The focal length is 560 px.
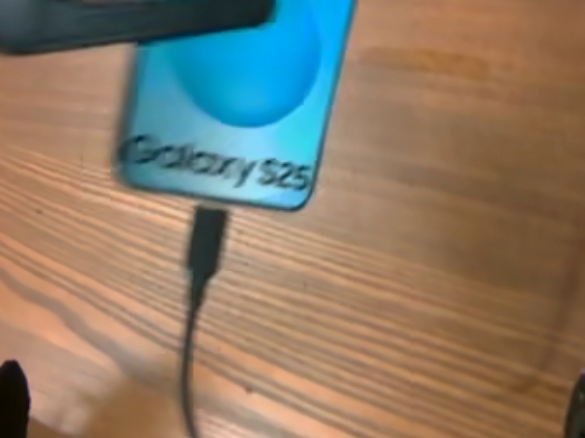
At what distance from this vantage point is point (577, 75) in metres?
0.33

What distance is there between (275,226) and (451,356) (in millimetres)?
145

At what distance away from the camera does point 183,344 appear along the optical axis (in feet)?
1.37

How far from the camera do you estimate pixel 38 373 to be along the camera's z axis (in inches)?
18.56

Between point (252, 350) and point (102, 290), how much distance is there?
14.2 cm

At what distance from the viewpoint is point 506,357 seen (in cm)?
33.1

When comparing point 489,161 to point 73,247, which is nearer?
point 489,161

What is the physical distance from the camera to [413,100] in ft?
1.21

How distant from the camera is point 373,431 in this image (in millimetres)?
358

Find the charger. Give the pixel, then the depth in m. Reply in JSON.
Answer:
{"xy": [206, 256], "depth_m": 0.417}

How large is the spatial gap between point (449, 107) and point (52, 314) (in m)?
0.36

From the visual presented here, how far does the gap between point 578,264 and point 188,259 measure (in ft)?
0.86

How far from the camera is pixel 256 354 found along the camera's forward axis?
15.53 inches

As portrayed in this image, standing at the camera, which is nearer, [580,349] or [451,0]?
[580,349]

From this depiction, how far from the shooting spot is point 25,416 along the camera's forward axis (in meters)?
0.10

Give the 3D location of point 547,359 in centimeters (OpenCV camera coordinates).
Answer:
(14.7, 8.1, 32.2)

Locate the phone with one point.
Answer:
(252,40)

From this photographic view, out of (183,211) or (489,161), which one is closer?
(489,161)

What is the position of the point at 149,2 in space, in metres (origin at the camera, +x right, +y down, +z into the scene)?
(-0.038, -0.058, 0.147)
